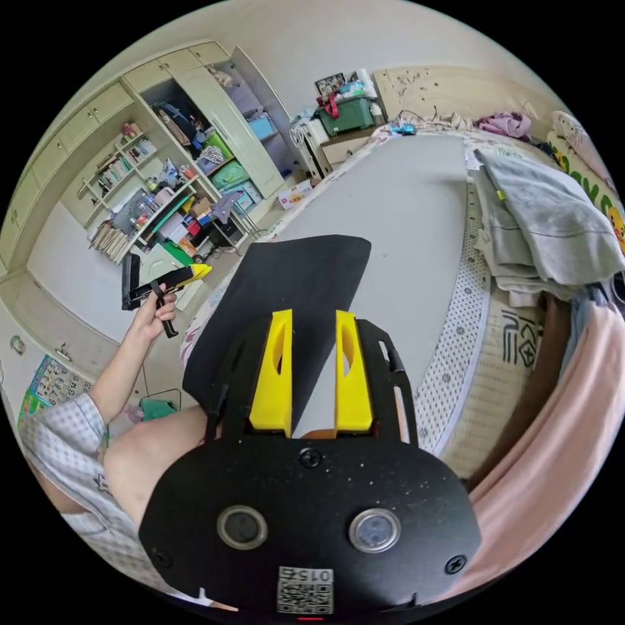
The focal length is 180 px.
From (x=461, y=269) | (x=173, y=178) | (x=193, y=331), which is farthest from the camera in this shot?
(x=173, y=178)

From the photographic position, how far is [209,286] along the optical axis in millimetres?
2021

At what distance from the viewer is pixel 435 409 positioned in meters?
0.186

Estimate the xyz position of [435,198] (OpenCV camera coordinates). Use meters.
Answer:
(0.332, -0.319, 0.371)

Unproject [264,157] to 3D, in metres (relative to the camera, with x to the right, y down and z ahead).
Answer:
(-0.706, -2.295, 2.016)

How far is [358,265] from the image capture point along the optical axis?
0.308m

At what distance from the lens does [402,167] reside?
539 millimetres

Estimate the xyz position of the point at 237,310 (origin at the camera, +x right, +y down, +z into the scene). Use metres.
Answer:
(-0.167, -0.014, 0.385)

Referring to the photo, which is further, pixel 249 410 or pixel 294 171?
pixel 294 171

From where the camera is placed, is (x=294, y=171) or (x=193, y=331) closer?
(x=193, y=331)

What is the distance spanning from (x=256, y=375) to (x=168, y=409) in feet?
6.006

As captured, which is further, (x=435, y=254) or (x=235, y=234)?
(x=235, y=234)

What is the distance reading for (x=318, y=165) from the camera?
1.807 meters

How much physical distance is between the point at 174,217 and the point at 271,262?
250.7cm

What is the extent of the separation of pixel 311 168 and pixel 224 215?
1287 millimetres

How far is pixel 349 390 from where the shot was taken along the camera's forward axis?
0.069 metres

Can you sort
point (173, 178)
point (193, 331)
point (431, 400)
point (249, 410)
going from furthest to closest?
point (173, 178) > point (193, 331) > point (431, 400) > point (249, 410)

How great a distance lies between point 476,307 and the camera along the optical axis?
21.9cm

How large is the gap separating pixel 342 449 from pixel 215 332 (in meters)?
0.422

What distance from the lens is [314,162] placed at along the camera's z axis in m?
1.789

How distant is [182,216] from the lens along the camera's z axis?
193.8 centimetres

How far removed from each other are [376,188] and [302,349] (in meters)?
0.582

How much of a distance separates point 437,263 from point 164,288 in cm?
54.3
